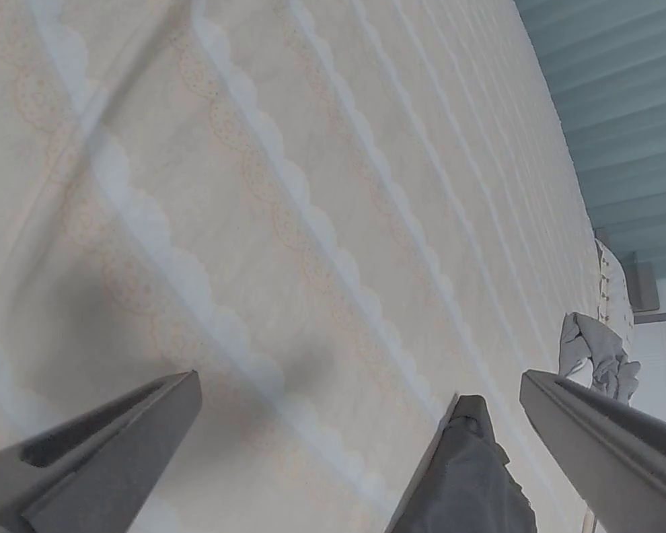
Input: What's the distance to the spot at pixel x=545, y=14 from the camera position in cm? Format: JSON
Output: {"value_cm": 104.9}
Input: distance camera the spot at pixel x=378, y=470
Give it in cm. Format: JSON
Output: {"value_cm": 20.7}
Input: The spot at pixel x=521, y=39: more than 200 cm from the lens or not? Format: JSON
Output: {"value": false}
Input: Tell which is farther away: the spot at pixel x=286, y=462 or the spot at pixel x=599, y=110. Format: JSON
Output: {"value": "spot at pixel x=599, y=110"}
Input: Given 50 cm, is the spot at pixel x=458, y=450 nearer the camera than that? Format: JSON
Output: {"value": true}
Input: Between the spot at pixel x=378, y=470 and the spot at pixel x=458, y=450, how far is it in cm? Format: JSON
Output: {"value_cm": 7.0}
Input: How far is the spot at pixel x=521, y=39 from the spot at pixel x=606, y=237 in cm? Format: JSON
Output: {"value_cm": 121.9}
